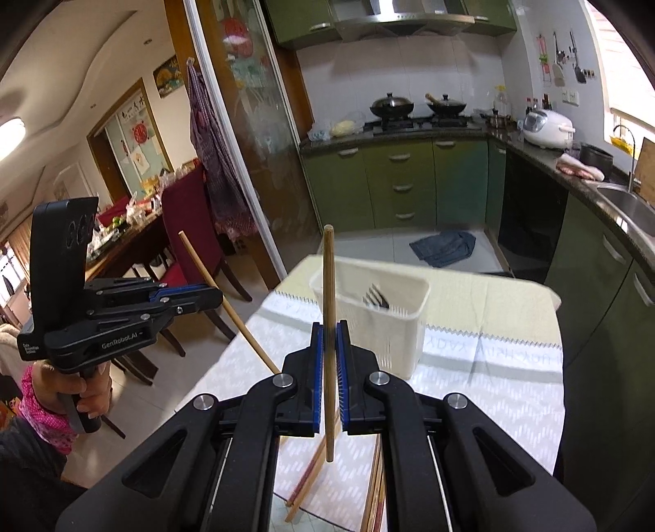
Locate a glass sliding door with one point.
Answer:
[245, 163]

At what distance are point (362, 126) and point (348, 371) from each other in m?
1.95

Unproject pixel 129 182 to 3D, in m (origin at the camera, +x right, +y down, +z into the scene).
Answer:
(-2.942, -1.318, 2.758)

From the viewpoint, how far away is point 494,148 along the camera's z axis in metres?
1.16

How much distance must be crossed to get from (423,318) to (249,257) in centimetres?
210.6

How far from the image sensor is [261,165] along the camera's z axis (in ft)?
3.82

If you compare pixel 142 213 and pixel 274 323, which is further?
pixel 142 213

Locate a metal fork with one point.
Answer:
[377,298]

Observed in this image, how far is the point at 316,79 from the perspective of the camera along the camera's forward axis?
1.65 metres

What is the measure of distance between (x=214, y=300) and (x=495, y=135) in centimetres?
170.4

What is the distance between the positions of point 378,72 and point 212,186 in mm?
1568

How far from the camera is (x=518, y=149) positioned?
0.87 m

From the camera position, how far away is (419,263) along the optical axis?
5.312 feet

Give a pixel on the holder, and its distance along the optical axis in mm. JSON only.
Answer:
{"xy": [392, 339], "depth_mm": 282}

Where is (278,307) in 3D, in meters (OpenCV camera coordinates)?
(-0.100, 0.080, 0.531)

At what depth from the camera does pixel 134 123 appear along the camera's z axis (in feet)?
6.97

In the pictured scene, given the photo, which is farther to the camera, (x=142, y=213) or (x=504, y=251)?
(x=142, y=213)

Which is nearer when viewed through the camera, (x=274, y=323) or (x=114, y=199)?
(x=274, y=323)

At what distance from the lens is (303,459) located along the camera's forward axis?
27.5 cm

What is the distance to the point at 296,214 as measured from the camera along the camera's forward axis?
5.084 ft
